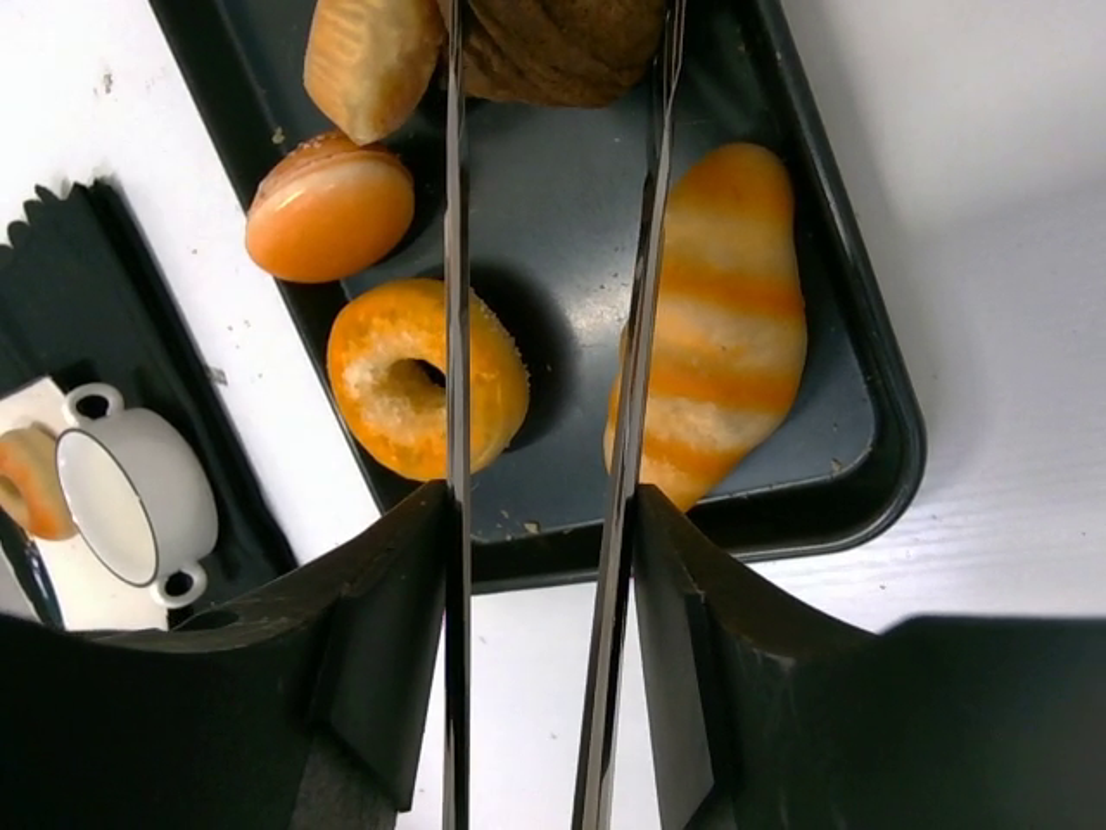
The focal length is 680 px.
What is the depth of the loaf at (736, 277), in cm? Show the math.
True size ≈ 11.1 cm
Edge pixels: (715, 488), (750, 144)
Apparent size = √((750 − 715)² + (488 − 144)²) = 346 px
Distance from the camera = focal length × true size / apparent size = 680 × 11.1 / 346 = 21.8 cm
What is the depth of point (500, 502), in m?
0.32
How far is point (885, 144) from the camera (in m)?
0.20
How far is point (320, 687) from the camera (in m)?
0.07
